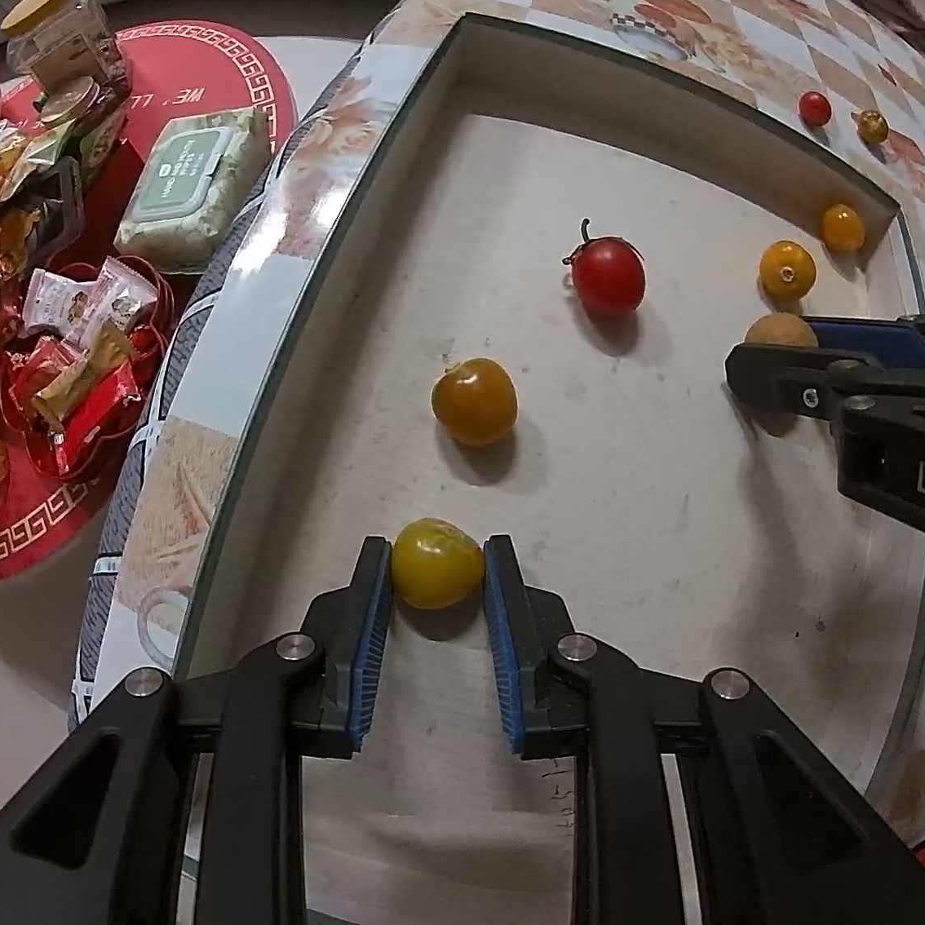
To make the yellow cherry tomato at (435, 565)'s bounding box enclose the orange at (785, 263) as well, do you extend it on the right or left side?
right
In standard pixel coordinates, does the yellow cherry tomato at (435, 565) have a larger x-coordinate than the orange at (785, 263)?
no
